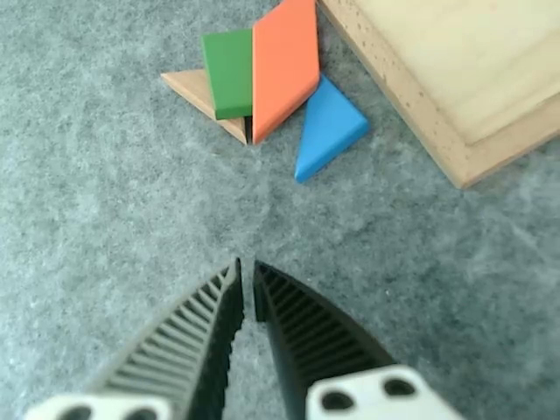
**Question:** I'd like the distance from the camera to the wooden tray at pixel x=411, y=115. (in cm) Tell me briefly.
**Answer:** In camera coordinates, the wooden tray at pixel x=411, y=115 has a depth of 13.8 cm.

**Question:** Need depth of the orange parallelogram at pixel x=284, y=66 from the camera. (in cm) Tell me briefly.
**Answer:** The orange parallelogram at pixel x=284, y=66 appears at a camera distance of 14.6 cm.

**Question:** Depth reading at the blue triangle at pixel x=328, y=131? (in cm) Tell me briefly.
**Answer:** The z-distance from the camera to the blue triangle at pixel x=328, y=131 is 14.1 cm.

